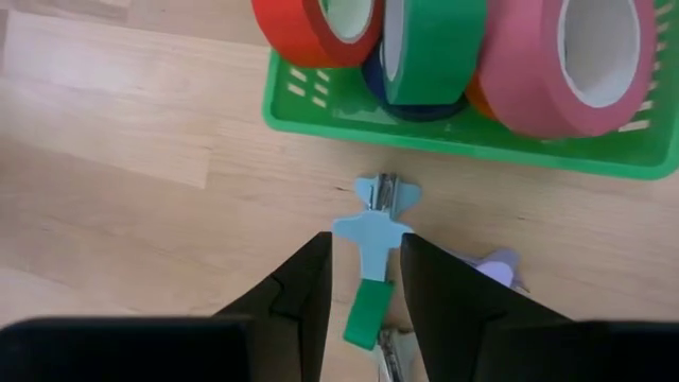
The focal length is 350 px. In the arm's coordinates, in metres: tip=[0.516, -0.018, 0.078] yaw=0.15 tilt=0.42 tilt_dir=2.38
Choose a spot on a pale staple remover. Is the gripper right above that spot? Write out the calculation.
Pale staple remover: pixel (378, 221)
Spot straight below the gripper: (388, 231)
Gap right in the picture: about -0.004 m
Gap up in the picture: about 0.005 m
Picture right, in the arm's axes = (cos(yaw), sin(yaw)) = (cos(0.15), sin(0.15)) = (0.989, 0.149)
Picture up, in the arm's axes = (-sin(yaw), cos(yaw)) = (-0.149, 0.989)
Move = gap right * picture right + gap up * picture up = -0.004 * (0.989, 0.149) + 0.005 * (-0.149, 0.989) = (-0.005, 0.004) m
Target = tip + move = (0.516, -0.018) + (-0.005, 0.004) = (0.511, -0.014) m
Length of the move = sqrt((-0.005)^2 + 0.004^2) = 0.006 m
Lined up (within 0.02 m)? 0.006 < 0.02, so yes
